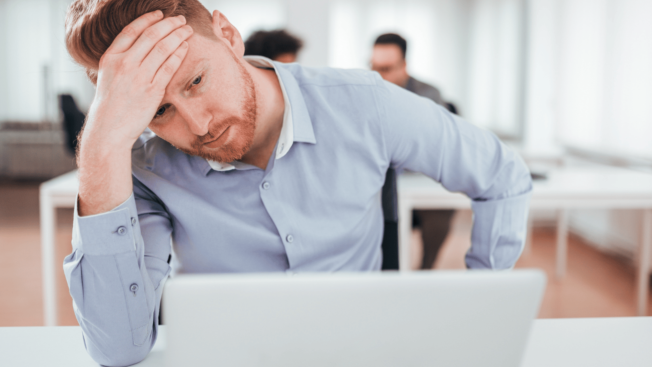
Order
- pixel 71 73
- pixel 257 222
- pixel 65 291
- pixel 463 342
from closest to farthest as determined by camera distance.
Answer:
1. pixel 463 342
2. pixel 257 222
3. pixel 65 291
4. pixel 71 73

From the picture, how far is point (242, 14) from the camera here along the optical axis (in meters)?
4.73

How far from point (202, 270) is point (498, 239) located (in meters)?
0.58

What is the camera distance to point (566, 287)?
10.6 ft

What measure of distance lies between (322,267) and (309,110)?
0.30 metres

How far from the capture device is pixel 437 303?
493 mm

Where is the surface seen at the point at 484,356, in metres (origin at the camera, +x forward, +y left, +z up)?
(0.51, -0.14, -0.15)

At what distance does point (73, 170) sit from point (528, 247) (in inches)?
151

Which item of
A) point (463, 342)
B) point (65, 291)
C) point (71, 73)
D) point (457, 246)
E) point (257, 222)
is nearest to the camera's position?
point (463, 342)

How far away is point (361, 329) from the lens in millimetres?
499

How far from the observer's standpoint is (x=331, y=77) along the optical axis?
1.16 m

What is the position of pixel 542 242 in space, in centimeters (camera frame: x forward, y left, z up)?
(446, -169, -46)

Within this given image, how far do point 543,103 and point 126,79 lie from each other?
14.6ft

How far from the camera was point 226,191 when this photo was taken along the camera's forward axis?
3.54ft

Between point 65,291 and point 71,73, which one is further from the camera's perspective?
point 71,73

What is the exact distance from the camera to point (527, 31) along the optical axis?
4.68 meters

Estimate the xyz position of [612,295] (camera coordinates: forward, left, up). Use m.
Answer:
(3.06, -1.55, -0.61)

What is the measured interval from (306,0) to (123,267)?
3328 mm

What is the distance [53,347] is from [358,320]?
57 cm

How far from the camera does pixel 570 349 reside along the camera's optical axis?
81cm

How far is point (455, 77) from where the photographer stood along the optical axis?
4755 mm

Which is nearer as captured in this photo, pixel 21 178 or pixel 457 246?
pixel 457 246

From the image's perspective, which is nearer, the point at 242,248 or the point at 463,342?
the point at 463,342
